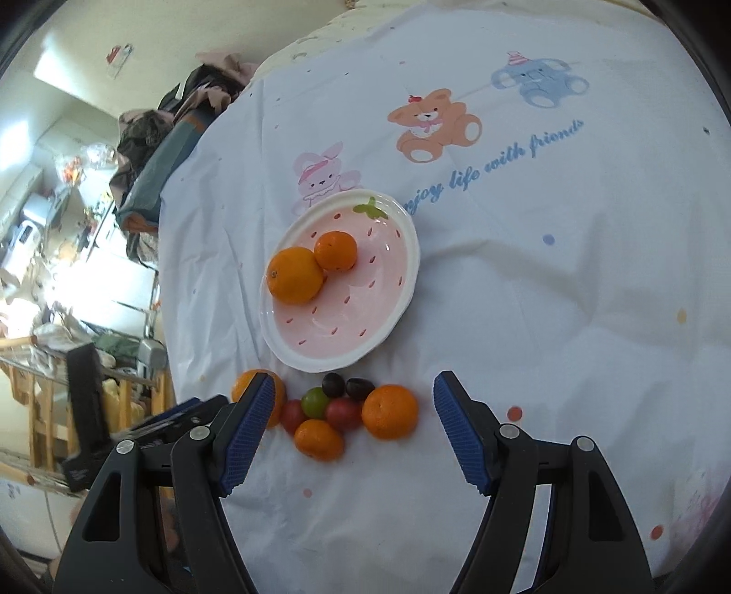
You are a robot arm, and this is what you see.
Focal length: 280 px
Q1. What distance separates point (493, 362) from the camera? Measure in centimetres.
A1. 18.1 cm

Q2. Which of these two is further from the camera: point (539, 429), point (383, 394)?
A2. Point (383, 394)

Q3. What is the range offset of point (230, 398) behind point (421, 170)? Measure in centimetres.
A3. 4.5 cm

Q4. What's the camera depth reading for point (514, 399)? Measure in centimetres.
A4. 16.1 cm

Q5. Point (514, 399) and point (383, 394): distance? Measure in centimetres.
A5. 9.7 cm

